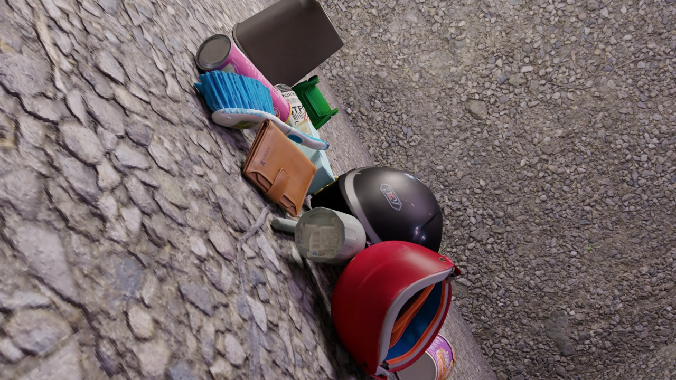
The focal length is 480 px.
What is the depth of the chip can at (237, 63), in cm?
86.3
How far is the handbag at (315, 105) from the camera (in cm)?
129.0
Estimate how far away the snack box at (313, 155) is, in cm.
99.9
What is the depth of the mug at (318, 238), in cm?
73.4
